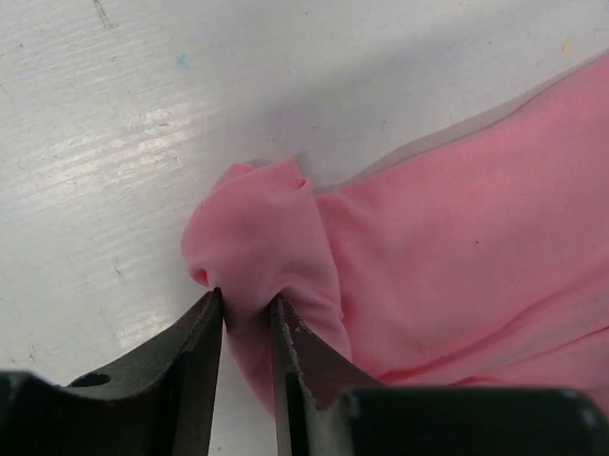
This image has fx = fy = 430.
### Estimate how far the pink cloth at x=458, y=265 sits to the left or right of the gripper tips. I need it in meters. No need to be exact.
0.09 m to the right.

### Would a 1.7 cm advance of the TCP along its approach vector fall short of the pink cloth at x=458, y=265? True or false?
True.

